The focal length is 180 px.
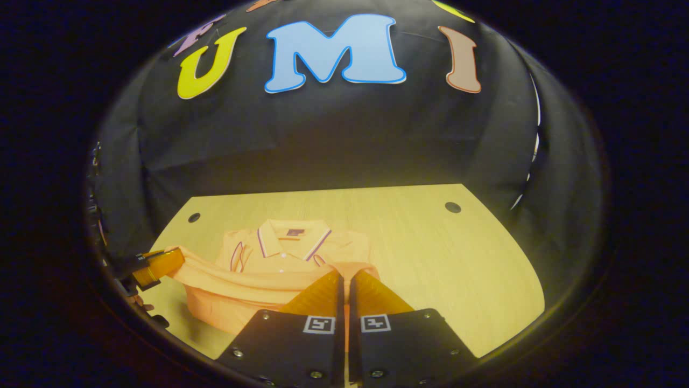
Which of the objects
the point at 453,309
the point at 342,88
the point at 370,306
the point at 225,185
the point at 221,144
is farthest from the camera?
the point at 225,185

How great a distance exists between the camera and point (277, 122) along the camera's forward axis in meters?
0.385

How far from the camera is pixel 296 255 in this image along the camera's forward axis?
0.325m

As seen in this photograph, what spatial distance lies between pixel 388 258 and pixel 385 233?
0.258 ft

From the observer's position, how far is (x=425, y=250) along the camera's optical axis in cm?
33.1

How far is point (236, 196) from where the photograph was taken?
0.526 m

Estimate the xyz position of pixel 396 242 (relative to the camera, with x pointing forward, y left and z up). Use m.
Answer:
(0.358, -0.114, -0.109)

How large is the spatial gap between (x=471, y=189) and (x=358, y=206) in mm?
464

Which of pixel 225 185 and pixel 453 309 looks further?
pixel 225 185

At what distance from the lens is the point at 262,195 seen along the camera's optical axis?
529 millimetres

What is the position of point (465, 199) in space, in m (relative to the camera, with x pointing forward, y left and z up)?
(0.474, -0.404, -0.003)

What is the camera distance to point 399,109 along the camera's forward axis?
1.213 ft

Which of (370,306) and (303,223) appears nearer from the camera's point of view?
(370,306)

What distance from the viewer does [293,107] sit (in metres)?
0.361

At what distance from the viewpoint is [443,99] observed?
13.25 inches

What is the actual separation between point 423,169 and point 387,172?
125 mm

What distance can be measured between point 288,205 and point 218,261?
0.274 m

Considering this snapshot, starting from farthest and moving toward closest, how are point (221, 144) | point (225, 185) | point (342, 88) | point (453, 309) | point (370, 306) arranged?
point (225, 185)
point (221, 144)
point (342, 88)
point (453, 309)
point (370, 306)

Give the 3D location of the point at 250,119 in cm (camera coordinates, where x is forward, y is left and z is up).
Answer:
(36.9, 25.8, 24.6)

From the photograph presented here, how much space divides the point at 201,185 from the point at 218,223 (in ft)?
0.794

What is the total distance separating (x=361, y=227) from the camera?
0.405 meters

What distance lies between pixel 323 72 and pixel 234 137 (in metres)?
0.322

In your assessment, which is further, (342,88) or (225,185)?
(225,185)
